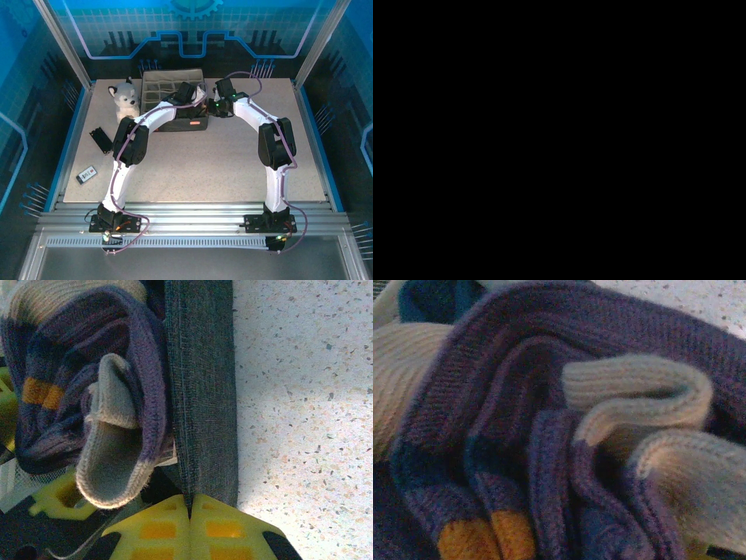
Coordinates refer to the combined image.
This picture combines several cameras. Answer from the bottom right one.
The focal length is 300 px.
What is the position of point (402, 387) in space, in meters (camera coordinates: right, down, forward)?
(-0.032, -0.007, 0.059)

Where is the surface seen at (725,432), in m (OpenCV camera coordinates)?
(0.031, 0.002, 0.058)

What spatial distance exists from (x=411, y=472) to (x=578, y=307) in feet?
0.148

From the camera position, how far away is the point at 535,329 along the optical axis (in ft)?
0.217

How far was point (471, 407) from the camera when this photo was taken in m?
0.064

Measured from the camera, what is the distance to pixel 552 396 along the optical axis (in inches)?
2.69

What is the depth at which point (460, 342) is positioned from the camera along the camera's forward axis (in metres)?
0.061

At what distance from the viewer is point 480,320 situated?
62 millimetres

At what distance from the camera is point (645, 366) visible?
0.186 ft

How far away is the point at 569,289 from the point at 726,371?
0.108 ft

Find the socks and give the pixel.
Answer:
[529,467]

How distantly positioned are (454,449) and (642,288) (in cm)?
16.7

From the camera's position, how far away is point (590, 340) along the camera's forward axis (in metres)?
0.063

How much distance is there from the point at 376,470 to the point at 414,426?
0.037ft

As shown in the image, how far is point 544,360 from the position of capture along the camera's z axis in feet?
0.223
